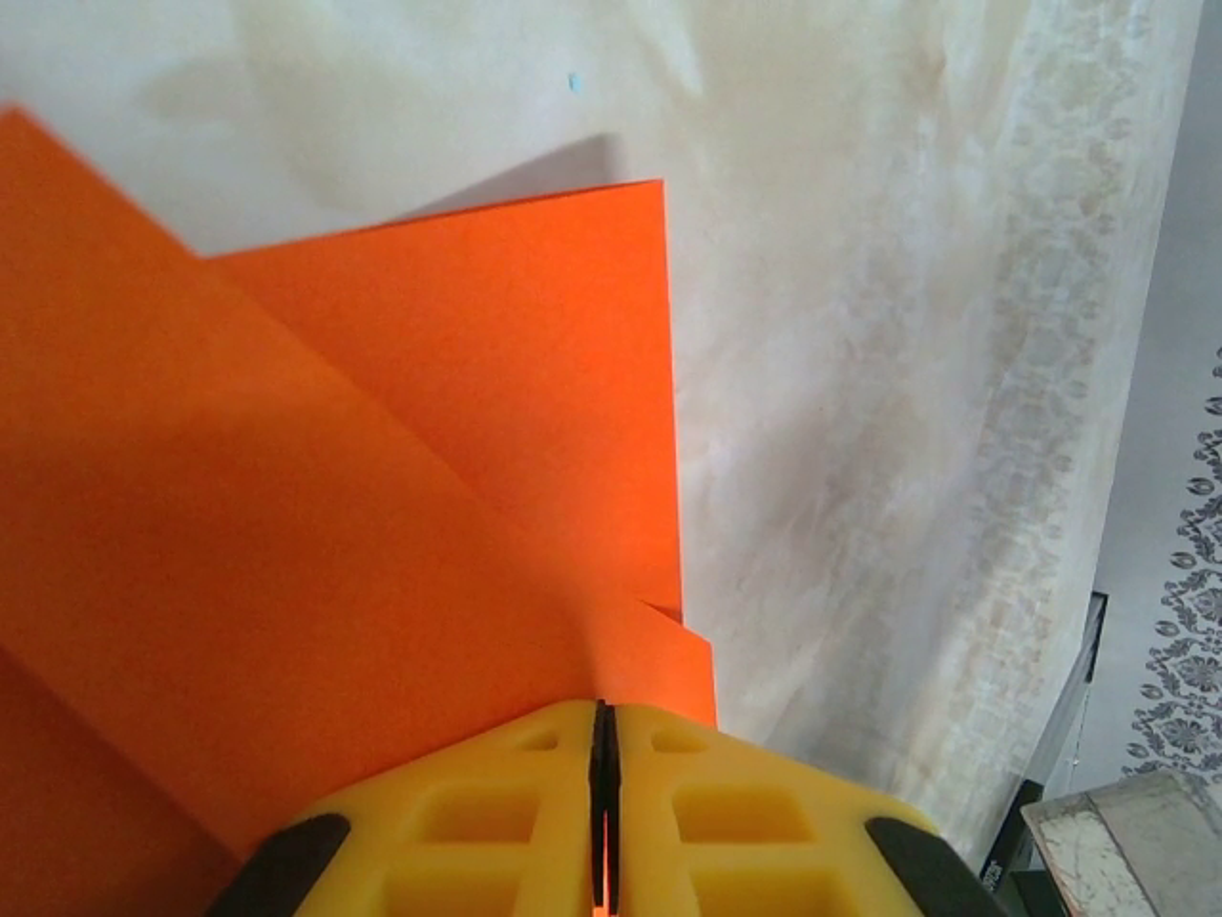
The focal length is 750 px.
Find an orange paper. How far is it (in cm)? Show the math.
Pixel: (252, 581)
Opposite edges: (107, 742), (370, 400)
Size in pixels = sqrt((370 - 107)**2 + (742 - 400)**2) = 431 px
Real size ~ 3.2 cm
Depth = focal length * real size / size in pixels = 750 * 3.2 / 431 = 5.6 cm
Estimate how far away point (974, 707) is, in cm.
29.0
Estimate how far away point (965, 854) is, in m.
0.341
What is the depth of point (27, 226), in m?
0.046
